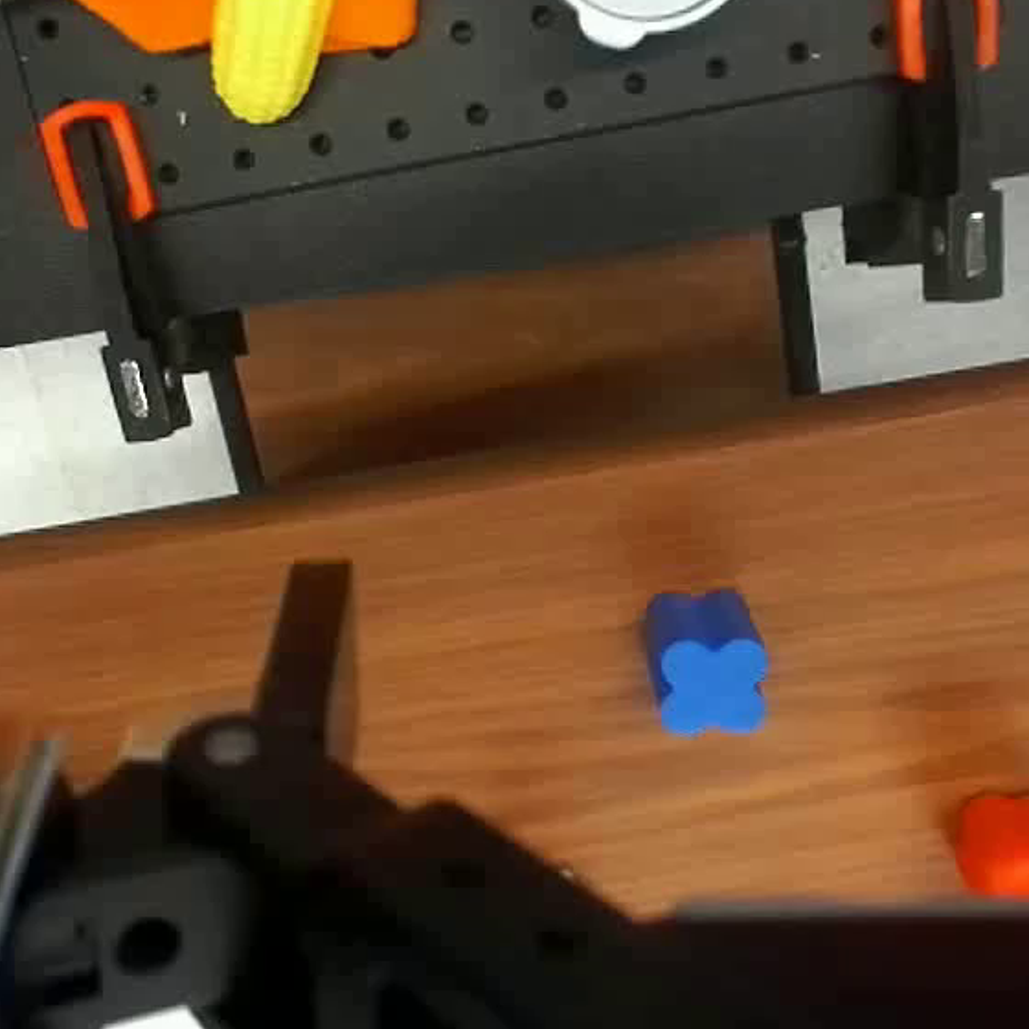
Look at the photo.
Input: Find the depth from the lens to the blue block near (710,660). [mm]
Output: 450
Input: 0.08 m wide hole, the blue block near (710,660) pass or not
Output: Yes.
